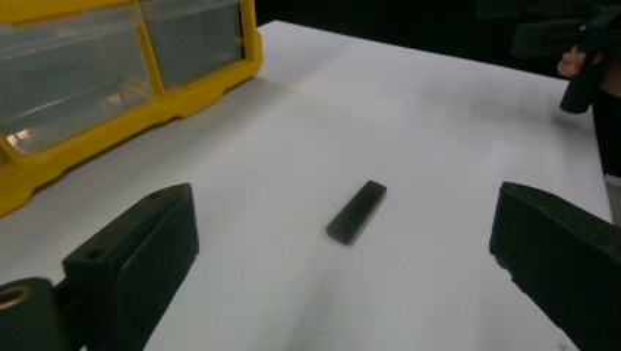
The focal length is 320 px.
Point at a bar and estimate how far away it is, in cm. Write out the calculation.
Location: (356, 212)
Opposite edges: (348, 204), (366, 218)
Apparent size = √((366 - 348)² + (218 - 204)²) = 23 px
Actual size ≈ 1.6 cm
Distance from the camera = focal length × actual size / apparent size = 320 × 1.6 / 23 = 22.3 cm
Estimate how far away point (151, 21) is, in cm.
25.9
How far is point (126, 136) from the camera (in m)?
0.27
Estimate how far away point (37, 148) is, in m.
0.22
